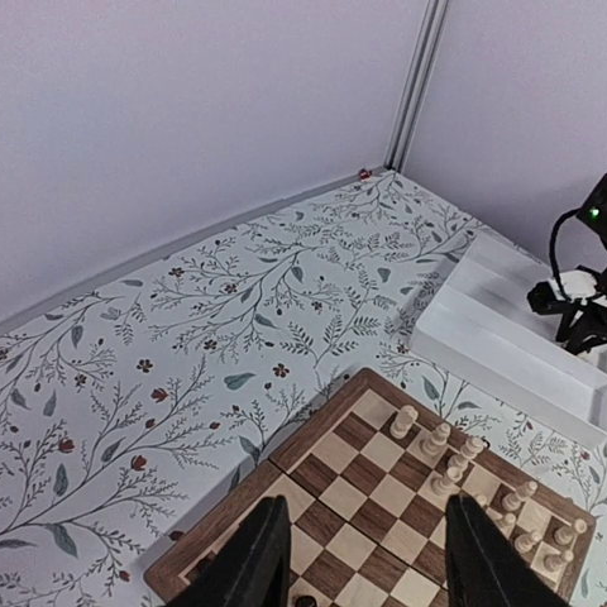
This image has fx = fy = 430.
### How far is it from the fingertips to the checkered wooden board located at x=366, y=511 (millimetres)?
254

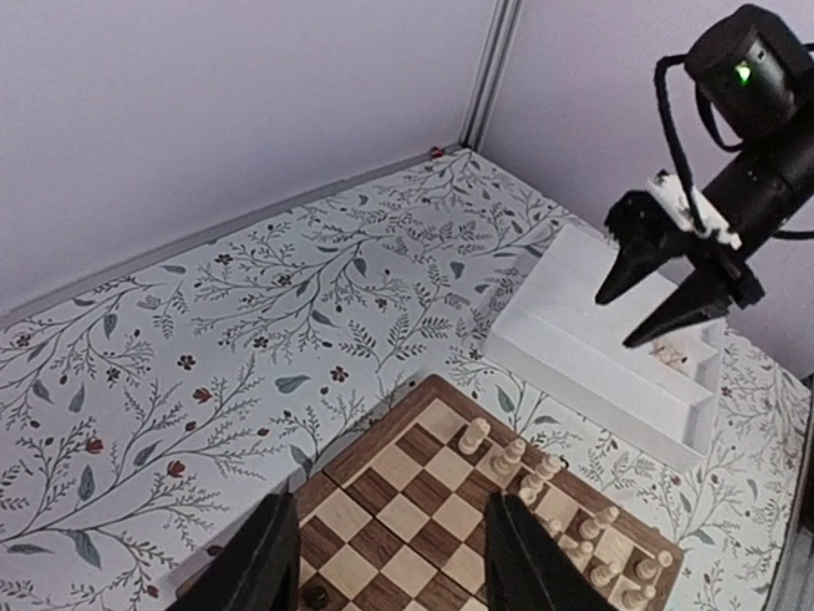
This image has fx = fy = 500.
### How far is it from the fingertips to the checkered wooden board located at x=392, y=511 (millimetres)?
276

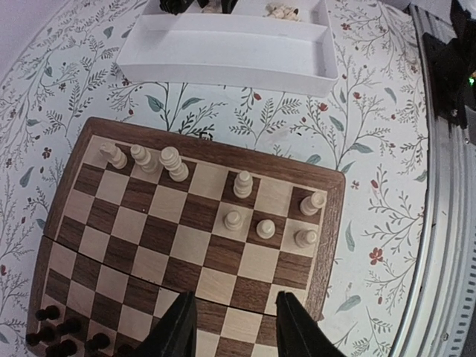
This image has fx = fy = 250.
### How far is it from the fingertips to the white tray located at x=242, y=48 (millimetres)?
308

